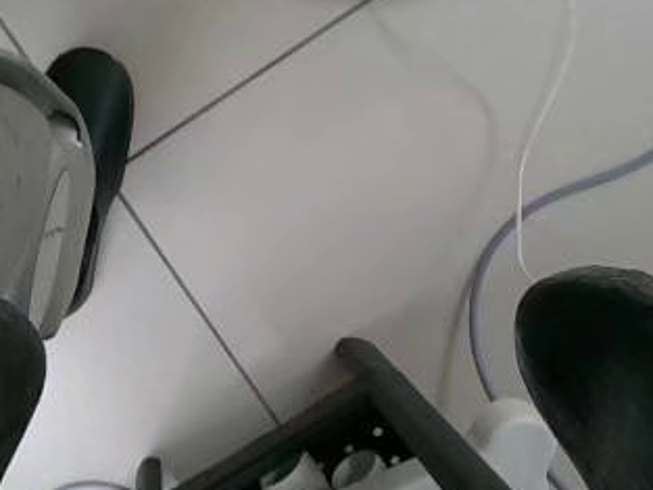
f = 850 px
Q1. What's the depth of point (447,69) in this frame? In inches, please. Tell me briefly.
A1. Relative to the camera, point (447,69) sits at a depth of 26.4 inches.

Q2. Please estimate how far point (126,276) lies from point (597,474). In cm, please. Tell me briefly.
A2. The distance from point (126,276) to point (597,474) is 59.8 centimeters.

